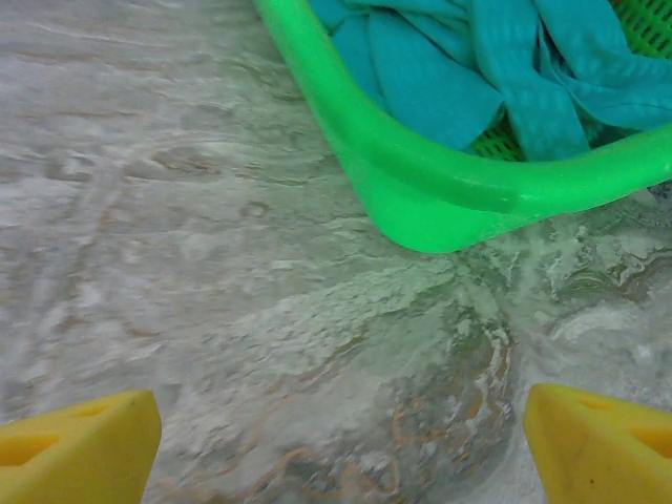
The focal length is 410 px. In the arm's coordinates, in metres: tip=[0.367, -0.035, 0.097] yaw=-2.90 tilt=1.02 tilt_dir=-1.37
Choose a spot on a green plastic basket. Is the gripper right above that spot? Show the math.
Green plastic basket: pixel (444, 194)
Spot straight below the gripper: (329, 453)
Gap right in the picture ~ 0.029 m
Gap up in the picture ~ 0.054 m
Picture right, in the arm's axes = (cos(yaw), sin(yaw)) = (cos(-2.90), sin(-2.90)) = (-0.971, -0.239)
Picture up, in the arm's axes = (-sin(yaw), cos(yaw)) = (0.239, -0.971)
Move = gap right * picture right + gap up * picture up = 0.029 * (-0.971, -0.239) + 0.054 * (0.239, -0.971) = (-0.015, -0.059) m
Target = tip + move = (0.367, -0.035) + (-0.015, -0.059) = (0.352, -0.094) m
Distance to move = sqrt((-0.015)**2 + (-0.059)**2) = 0.061 m
Lined up (within 0.02 m)? 0.061 >= 0.02, so no
